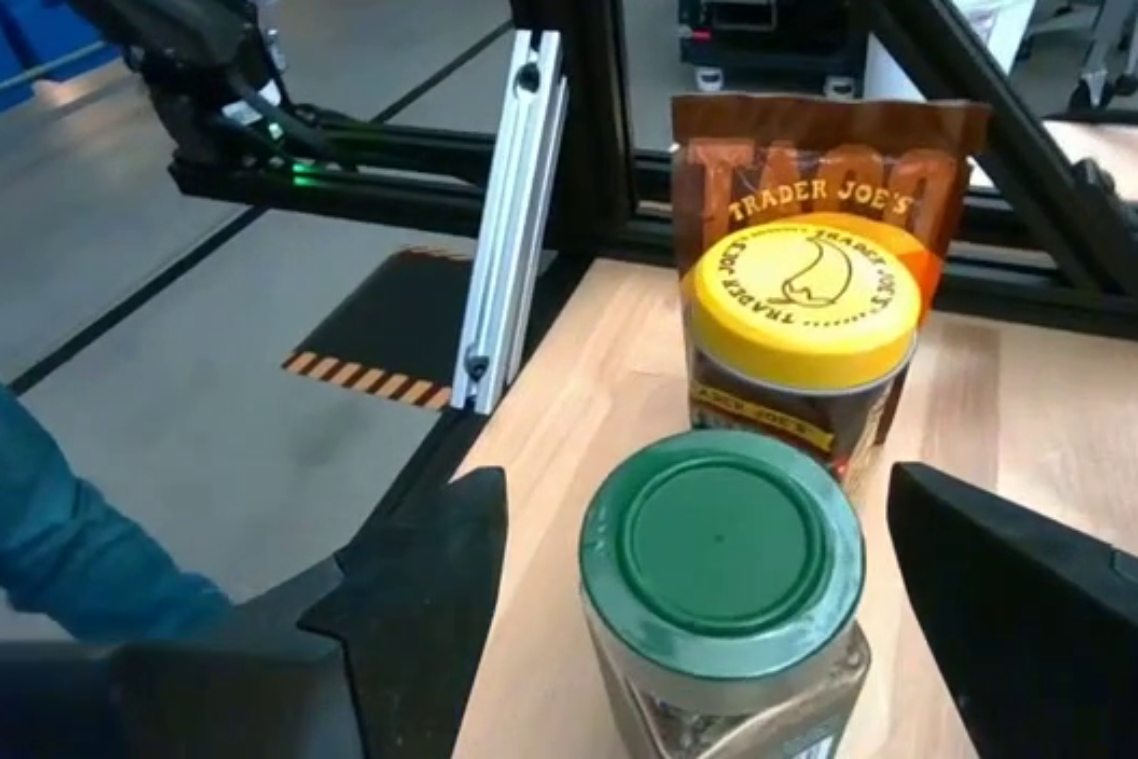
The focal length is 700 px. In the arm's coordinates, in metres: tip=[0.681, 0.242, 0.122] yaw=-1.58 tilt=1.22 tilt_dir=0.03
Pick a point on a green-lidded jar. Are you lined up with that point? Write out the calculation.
Green-lidded jar: pixel (723, 544)
Where the gripper would land if lowered straight down: (698, 514)
Error right in the image ≈ 0.004 m
Error up in the image ≈ -0.006 m
Image right, in the arm's axes = (cos(yaw), sin(yaw)) = (cos(-1.58), sin(-1.58)) = (-0.009, -1.000)
Image up, in the arm's axes = (-sin(yaw), cos(yaw)) = (1.000, -0.009)
Move = error right · image right + error up · image up = 0.004 · (-0.009, -1.000) + (-0.006) · (1.000, -0.009) = (-0.006, -0.004) m
New position = tip + move = (0.681, 0.242) + (-0.006, -0.004) = (0.675, 0.238) m
Distance to move = √((-0.006)² + (-0.004)²) = 0.007 m
Lined up (within 0.02 m)? 0.007 < 0.02, so yes
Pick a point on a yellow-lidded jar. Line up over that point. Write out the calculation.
Yellow-lidded jar: pixel (805, 298)
Where the gripper would land if lowered straight down: (698, 514)
Error right in the image ≈ 0.027 m
Error up in the image ≈ 0.049 m
Image right, in the arm's axes = (cos(yaw), sin(yaw)) = (cos(-1.58), sin(-1.58)) = (-0.009, -1.000)
Image up, in the arm's axes = (-sin(yaw), cos(yaw)) = (1.000, -0.009)
Move = error right · image right + error up · image up = 0.027 · (-0.009, -1.000) + 0.049 · (1.000, -0.009) = (0.049, -0.027) m
New position = tip + move = (0.681, 0.242) + (0.049, -0.027) = (0.730, 0.215) m
Distance to move = √(0.049² + (-0.027)²) = 0.056 m
Already lined up (within 0.02 m)? 0.056 ≥ 0.02, so no
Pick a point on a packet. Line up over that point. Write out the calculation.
Packet: pixel (848, 167)
Where the gripper would land if lowered straight down: (698, 514)
Error right in the image ≈ 0.048 m
Error up in the image ≈ 0.106 m
Image right, in the arm's axes = (cos(yaw), sin(yaw)) = (cos(-1.58), sin(-1.58)) = (-0.009, -1.000)
Image up, in the arm's axes = (-sin(yaw), cos(yaw)) = (1.000, -0.009)
Move = error right · image right + error up · image up = 0.048 · (-0.009, -1.000) + 0.106 · (1.000, -0.009) = (0.106, -0.049) m
New position = tip + move = (0.681, 0.242) + (0.106, -0.049) = (0.787, 0.193) m
Distance to move = √(0.106² + (-0.049)²) = 0.117 m
Already lined up (within 0.02 m)? 0.117 ≥ 0.02, so no
